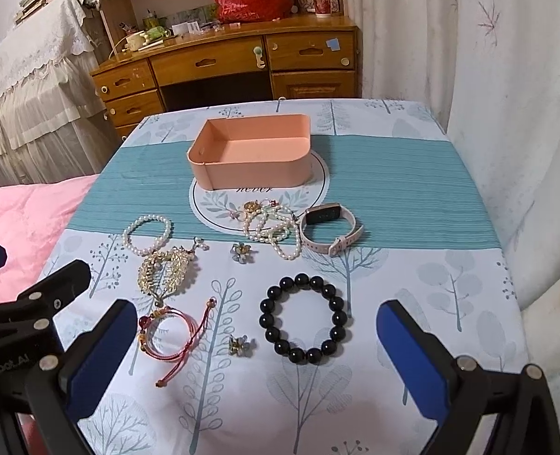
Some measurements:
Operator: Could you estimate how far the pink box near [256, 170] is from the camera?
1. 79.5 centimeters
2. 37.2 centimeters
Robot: 2. 37.2 centimeters
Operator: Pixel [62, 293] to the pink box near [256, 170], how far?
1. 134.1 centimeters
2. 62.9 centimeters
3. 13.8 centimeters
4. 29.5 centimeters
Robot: 4. 29.5 centimeters
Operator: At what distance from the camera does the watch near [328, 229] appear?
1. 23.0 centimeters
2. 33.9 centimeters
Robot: 2. 33.9 centimeters
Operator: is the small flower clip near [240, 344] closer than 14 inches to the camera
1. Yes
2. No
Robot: 1. Yes
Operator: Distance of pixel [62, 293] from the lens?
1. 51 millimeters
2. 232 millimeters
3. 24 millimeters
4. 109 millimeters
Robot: 4. 109 millimeters
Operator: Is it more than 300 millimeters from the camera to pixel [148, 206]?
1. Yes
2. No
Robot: 1. Yes
